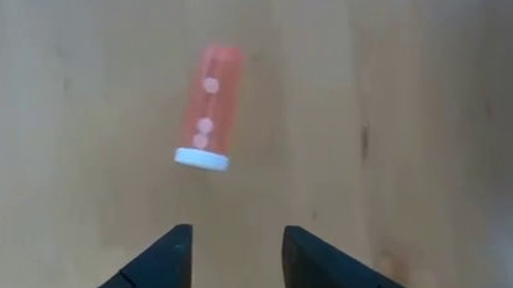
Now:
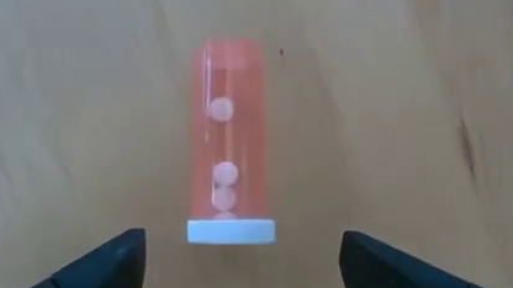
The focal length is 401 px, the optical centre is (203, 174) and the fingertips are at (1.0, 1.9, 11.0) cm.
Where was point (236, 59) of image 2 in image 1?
[227, 55]
